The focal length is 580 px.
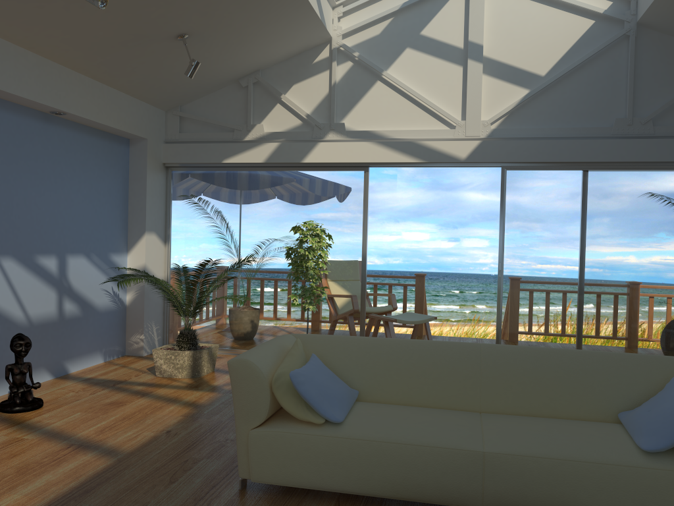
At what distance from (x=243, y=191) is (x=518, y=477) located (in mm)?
4344

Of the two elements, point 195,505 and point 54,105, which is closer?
point 195,505

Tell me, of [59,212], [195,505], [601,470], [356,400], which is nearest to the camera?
[601,470]

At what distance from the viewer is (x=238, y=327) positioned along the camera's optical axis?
6157mm

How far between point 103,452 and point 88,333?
2.33 metres

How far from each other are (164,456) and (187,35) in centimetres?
332

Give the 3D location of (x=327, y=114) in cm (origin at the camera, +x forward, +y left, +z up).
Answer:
(590, 10, 139)

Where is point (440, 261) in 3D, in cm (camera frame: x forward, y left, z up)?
(1214, -216, -18)

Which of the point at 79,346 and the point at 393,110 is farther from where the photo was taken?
the point at 393,110

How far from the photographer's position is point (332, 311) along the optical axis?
19.5ft

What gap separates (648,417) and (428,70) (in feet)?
13.1

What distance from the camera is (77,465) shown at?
3090 mm

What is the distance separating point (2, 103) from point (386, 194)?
8.67 metres

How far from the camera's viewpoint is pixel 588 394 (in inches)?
120

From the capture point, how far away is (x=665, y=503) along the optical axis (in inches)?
93.1

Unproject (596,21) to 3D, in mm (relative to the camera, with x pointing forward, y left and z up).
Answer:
(5351, -2375, 2121)

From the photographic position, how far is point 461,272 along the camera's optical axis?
1207 centimetres

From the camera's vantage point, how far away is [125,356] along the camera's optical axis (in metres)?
5.92

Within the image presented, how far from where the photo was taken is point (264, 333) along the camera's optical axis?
20.0 feet

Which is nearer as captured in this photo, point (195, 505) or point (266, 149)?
point (195, 505)

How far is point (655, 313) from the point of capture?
207 inches

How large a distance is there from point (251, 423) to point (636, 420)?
1.78 m

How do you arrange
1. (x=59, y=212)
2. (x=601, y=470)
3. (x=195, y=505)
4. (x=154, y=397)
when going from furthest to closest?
(x=59, y=212) → (x=154, y=397) → (x=195, y=505) → (x=601, y=470)
